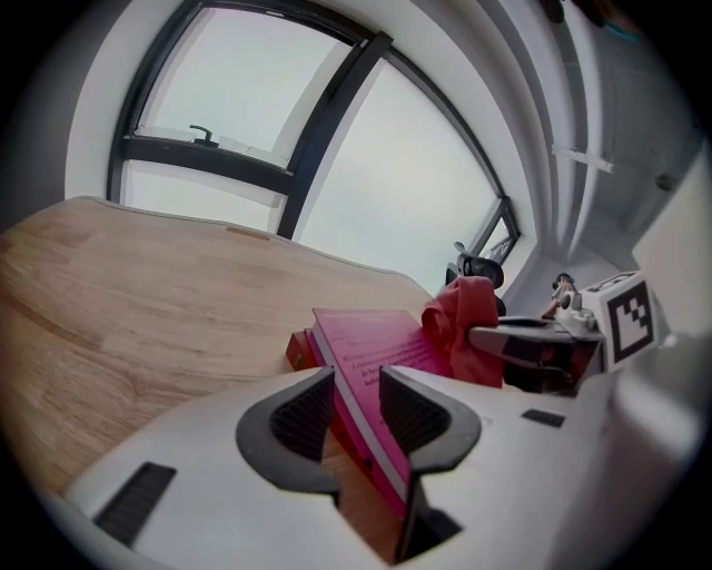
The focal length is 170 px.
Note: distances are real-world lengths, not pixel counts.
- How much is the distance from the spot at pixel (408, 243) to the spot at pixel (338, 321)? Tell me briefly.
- Estimated: 114.4 centimeters.
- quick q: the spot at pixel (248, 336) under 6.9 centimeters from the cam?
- No
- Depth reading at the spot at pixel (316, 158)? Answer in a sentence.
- I'd estimate 60.0 centimeters.
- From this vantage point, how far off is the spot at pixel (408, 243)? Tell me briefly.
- Somewhere near 118.2 centimeters.
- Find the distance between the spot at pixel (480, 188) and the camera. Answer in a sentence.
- It's roughly 114.4 centimeters from the lens.
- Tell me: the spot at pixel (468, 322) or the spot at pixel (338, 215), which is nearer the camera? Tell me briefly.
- The spot at pixel (468, 322), it seems.
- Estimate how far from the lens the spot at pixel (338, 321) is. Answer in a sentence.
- I'd say 16.6 centimeters.
